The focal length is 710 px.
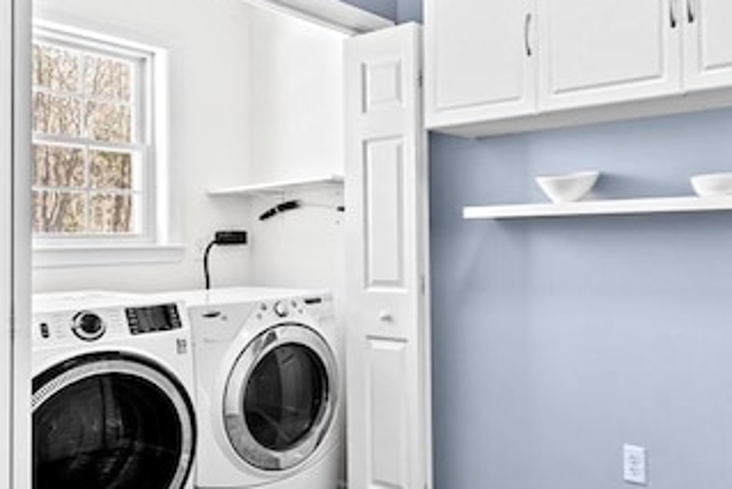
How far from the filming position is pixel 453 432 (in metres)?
2.92

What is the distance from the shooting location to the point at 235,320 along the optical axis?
9.06 feet

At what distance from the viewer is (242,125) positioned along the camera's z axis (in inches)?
154

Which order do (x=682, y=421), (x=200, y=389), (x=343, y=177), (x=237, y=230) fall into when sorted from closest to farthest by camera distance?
(x=682, y=421) < (x=200, y=389) < (x=343, y=177) < (x=237, y=230)

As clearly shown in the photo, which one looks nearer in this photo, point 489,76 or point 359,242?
point 489,76

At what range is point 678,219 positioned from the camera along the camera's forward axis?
222cm

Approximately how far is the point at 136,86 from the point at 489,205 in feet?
6.41

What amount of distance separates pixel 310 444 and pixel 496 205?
1.26m

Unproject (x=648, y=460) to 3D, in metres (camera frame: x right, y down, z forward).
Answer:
(0.97, 0.74, 2.32)

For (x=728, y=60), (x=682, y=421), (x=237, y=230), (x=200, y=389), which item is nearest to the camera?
(x=728, y=60)

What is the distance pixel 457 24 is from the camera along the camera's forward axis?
8.24ft

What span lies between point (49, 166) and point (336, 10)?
5.14ft

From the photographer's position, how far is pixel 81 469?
7.78ft

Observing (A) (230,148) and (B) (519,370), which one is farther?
(A) (230,148)

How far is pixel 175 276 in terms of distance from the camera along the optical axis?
3.63 meters

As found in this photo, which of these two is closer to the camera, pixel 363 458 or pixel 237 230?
pixel 363 458

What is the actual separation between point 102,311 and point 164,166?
4.66ft

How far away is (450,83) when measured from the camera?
8.31 feet

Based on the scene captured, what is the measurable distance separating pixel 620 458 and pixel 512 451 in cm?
46

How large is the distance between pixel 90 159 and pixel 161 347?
1.46 m

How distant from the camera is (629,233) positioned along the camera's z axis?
235cm

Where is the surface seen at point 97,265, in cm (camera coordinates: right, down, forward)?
(-118, 9, 338)

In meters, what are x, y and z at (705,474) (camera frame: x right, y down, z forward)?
(1.11, 0.75, 2.18)
